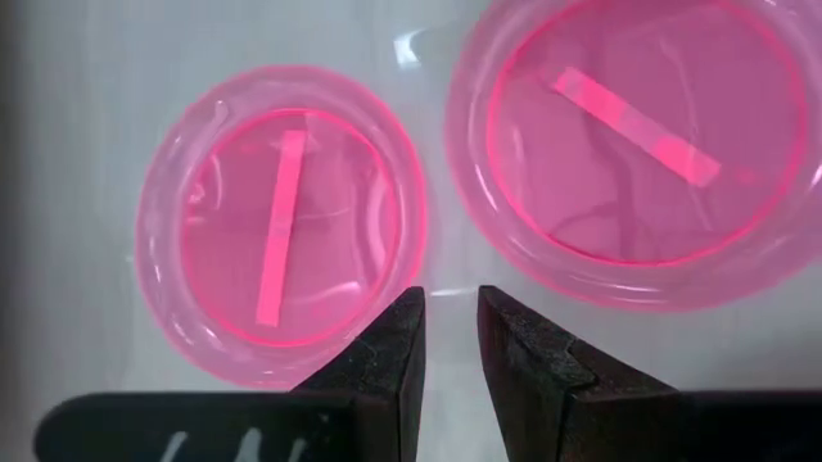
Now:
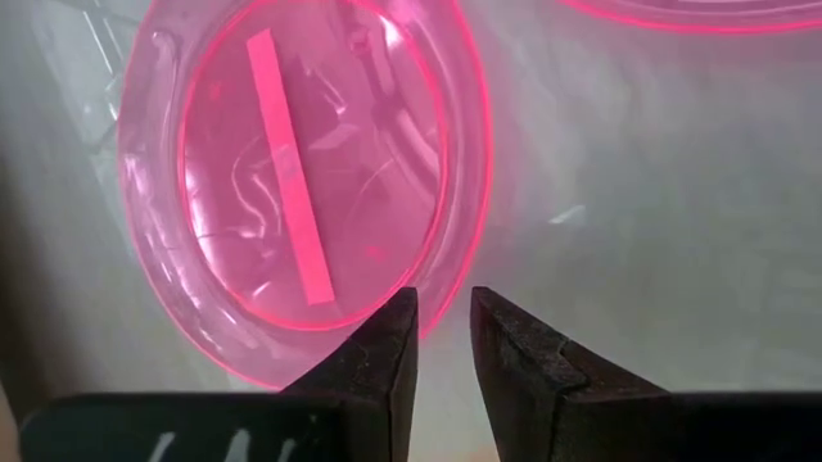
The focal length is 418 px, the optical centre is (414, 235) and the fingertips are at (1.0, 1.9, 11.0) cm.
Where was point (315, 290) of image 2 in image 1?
[265, 314]
